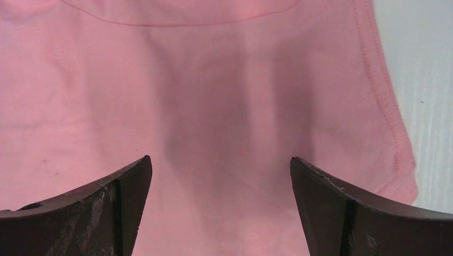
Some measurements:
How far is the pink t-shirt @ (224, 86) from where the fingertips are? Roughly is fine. roughly 5 centimetres
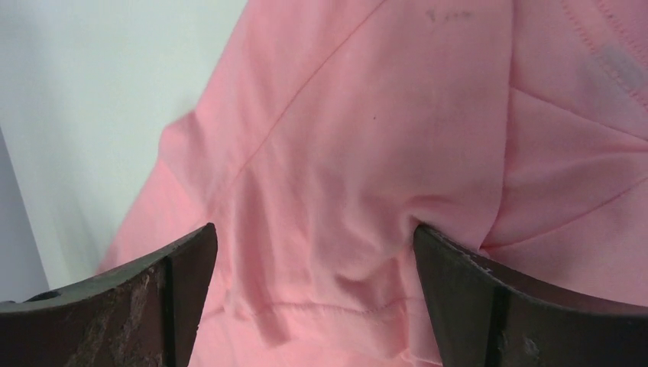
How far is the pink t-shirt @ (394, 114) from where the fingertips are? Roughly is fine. roughly 6 centimetres
